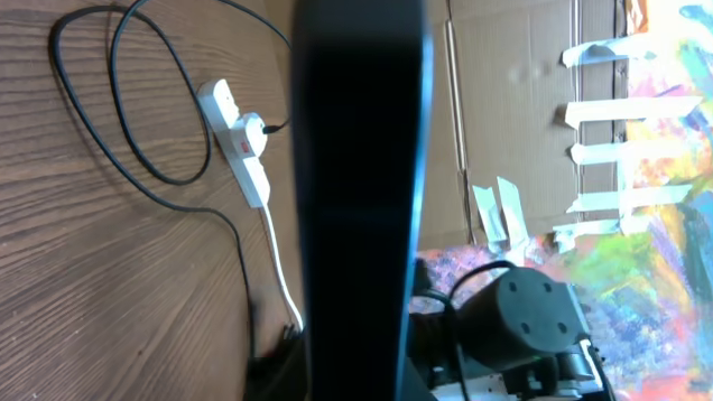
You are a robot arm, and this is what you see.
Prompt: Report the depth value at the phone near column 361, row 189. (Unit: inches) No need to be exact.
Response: 2 in

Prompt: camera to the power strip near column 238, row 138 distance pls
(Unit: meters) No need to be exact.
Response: 0.50 m

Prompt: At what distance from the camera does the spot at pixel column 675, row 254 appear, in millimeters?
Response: 1064 mm

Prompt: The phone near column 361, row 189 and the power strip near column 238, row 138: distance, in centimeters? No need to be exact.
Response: 49 cm

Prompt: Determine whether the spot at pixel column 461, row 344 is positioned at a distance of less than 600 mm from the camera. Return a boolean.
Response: true

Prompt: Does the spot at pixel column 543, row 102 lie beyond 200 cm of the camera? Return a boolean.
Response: false

